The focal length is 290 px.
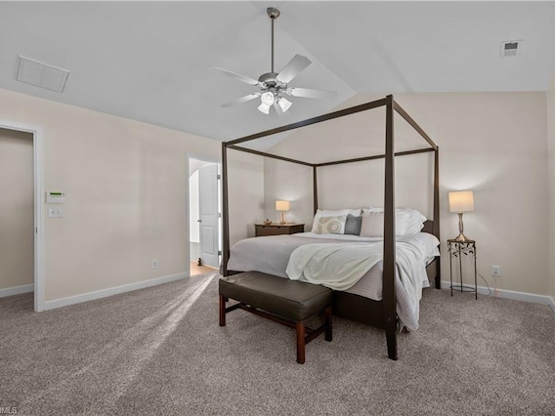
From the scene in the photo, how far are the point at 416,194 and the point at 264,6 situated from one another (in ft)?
9.91

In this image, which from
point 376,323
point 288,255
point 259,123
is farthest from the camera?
point 259,123

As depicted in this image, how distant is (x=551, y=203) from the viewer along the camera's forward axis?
3034mm

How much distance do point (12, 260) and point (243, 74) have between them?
3902 mm

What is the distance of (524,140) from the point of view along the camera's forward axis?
3.34m

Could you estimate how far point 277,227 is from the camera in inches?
200

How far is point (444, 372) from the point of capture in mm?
2010

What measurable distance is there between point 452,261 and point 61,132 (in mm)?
5067

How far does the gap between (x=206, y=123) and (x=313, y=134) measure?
1.88 m

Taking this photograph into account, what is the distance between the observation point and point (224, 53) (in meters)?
3.17

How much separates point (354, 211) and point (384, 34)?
7.69ft

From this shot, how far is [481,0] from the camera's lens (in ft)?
6.83

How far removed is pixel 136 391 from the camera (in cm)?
195

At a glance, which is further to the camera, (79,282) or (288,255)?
(79,282)

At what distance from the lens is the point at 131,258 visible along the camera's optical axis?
13.3 ft

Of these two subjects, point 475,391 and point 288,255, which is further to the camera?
point 288,255

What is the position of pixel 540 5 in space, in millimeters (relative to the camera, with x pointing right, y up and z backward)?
(1882, 1447, -2029)

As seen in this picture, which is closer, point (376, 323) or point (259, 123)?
point (376, 323)

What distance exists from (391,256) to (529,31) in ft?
6.97

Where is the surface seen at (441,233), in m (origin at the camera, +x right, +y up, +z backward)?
(2.20, -0.35, -3.87)

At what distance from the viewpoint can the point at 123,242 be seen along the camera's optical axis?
3981 mm

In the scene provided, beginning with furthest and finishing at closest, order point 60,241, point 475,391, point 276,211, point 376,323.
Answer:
point 276,211 > point 60,241 > point 376,323 > point 475,391

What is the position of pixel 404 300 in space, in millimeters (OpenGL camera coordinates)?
(990, -720, -2257)
